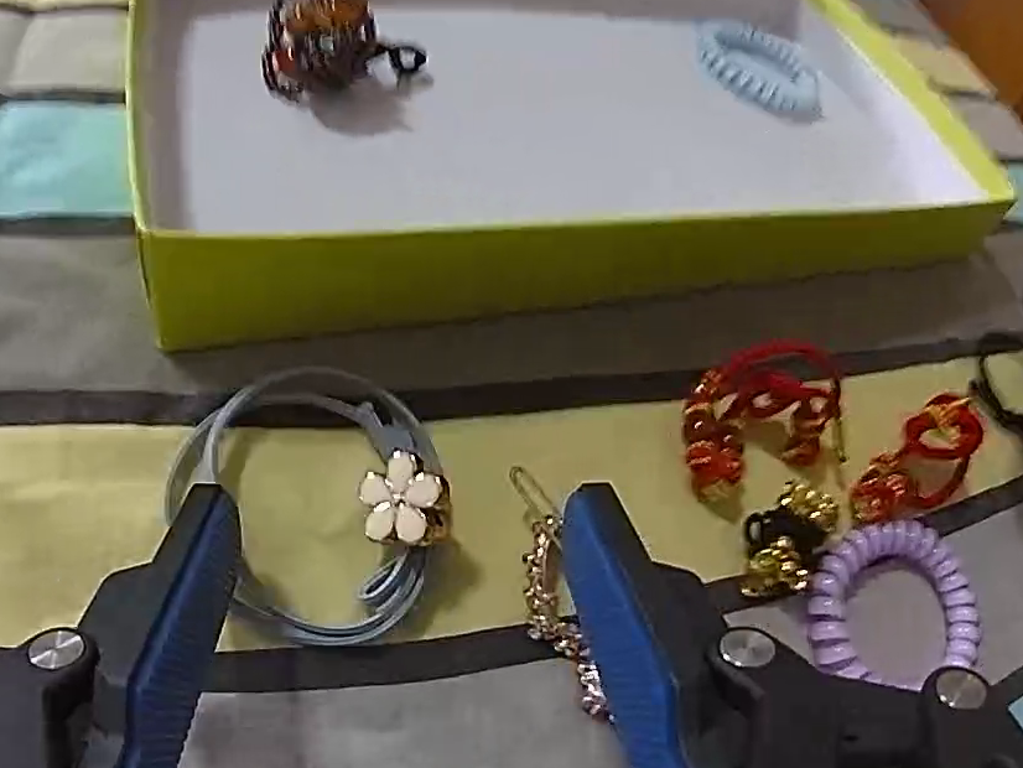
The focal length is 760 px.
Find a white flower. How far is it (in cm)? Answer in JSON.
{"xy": [403, 501], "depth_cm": 13.1}
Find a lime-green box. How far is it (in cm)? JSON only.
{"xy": [561, 160], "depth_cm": 21.1}
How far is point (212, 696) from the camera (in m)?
0.114
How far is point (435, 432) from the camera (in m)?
0.153
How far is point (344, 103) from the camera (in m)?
0.210
